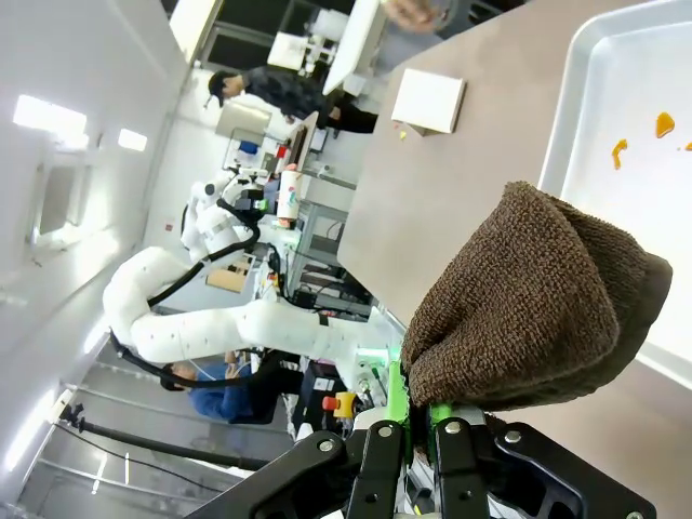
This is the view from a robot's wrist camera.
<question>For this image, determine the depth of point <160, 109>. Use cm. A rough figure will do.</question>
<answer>About 436 cm from the camera.</answer>
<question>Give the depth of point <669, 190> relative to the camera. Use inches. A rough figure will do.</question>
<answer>Looks like 10 in.</answer>
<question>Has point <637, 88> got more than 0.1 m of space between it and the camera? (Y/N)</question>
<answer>Y</answer>
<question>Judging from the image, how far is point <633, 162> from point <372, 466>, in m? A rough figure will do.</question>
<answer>Approximately 0.38 m.</answer>
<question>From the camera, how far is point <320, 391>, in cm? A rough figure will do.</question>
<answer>It's 215 cm away.</answer>
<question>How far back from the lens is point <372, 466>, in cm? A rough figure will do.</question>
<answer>It's roughly 9 cm from the lens.</answer>
